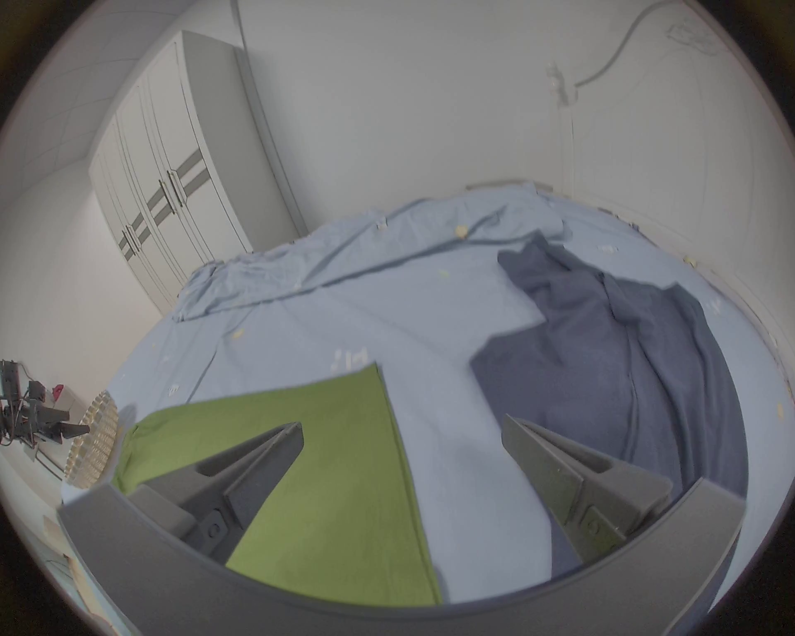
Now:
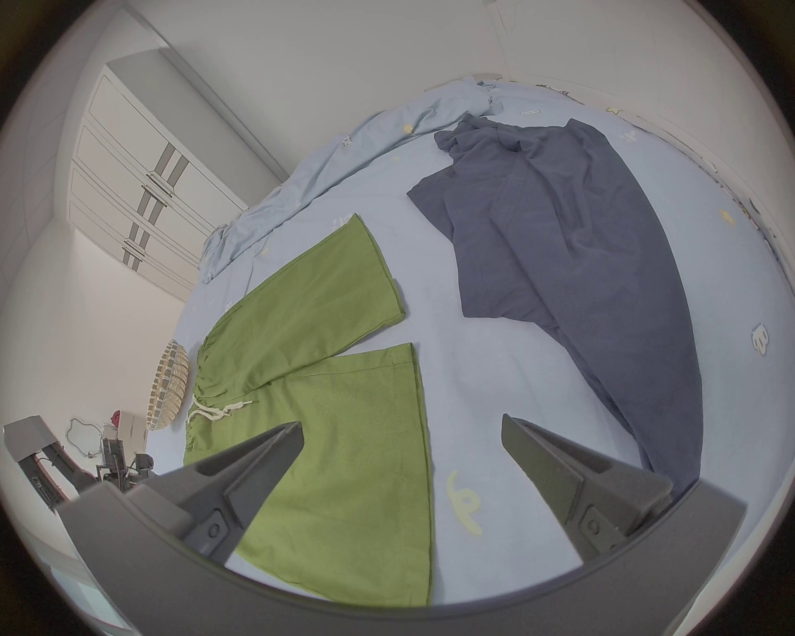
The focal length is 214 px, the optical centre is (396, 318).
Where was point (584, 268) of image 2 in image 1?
out of view
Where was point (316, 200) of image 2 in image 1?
[322, 290]
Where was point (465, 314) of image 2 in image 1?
out of view
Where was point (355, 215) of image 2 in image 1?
[375, 365]
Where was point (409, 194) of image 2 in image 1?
[473, 365]
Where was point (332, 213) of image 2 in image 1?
[337, 331]
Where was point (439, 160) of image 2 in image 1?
[513, 304]
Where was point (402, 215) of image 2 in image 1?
[458, 413]
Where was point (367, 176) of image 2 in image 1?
[400, 285]
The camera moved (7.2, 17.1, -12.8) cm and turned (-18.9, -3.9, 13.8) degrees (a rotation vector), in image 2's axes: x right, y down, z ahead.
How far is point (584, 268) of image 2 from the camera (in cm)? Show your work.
Same point in image 1: out of view, so can't triangulate
Estimated depth ≈ 15.1 cm
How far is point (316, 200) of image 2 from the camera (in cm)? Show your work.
Same point in image 1: (322, 290)
Lens distortion: too large to triangulate
Estimated depth ≈ 53.9 cm
